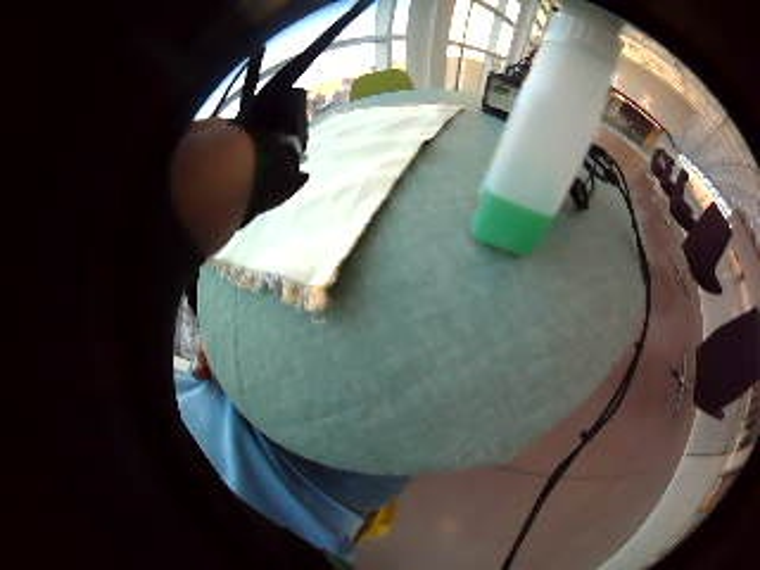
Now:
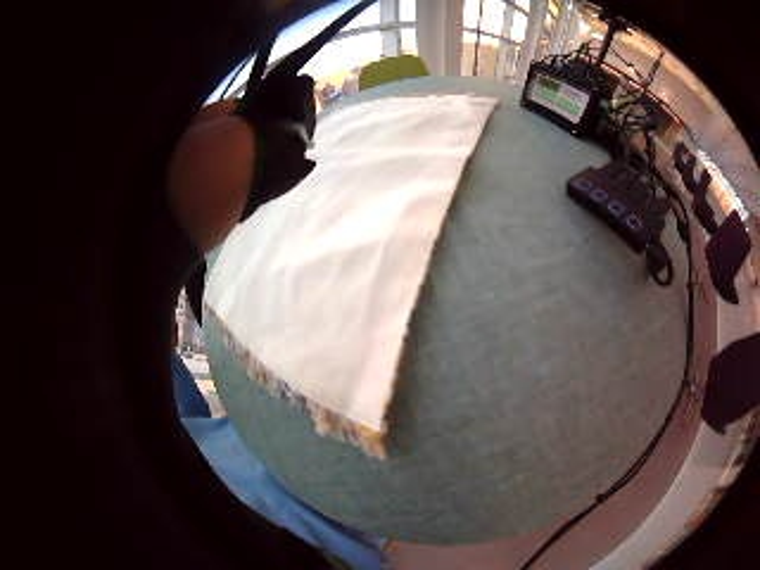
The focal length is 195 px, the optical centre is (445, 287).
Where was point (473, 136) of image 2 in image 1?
[434, 130]
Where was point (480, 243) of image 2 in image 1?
[432, 181]
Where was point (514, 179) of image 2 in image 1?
[462, 152]
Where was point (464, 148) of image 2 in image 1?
[425, 136]
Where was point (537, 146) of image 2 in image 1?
[487, 135]
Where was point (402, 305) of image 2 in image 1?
[374, 210]
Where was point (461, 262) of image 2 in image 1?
[417, 190]
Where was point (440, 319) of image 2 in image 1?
[399, 218]
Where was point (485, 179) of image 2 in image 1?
[441, 152]
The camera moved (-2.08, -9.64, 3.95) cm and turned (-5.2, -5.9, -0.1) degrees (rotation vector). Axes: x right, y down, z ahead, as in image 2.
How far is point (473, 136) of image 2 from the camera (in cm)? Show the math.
Match in image 1: (434, 130)
Lens distortion: too large to triangulate
Estimated depth ≈ 18.2 cm
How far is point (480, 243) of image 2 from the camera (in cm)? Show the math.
Match in image 1: (432, 181)
Lens distortion: too large to triangulate
Estimated depth ≈ 13.7 cm
